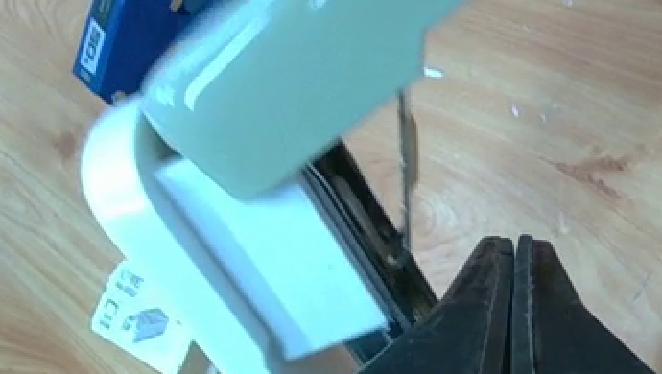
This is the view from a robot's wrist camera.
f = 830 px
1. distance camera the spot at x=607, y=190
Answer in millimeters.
approximately 235 mm
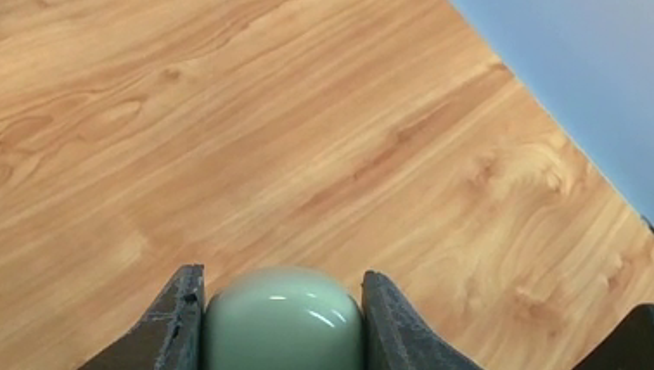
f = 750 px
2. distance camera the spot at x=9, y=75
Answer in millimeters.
approximately 388 mm
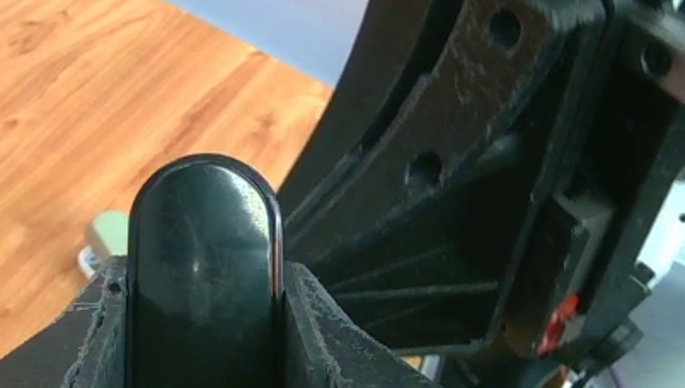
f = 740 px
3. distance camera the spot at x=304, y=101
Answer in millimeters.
approximately 729 mm
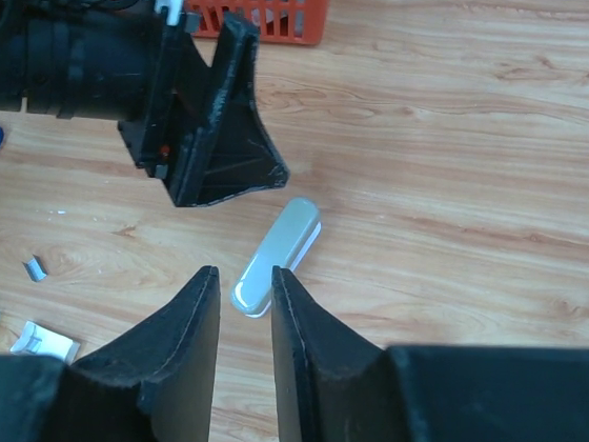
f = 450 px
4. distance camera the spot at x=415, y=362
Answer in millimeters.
approximately 35 mm
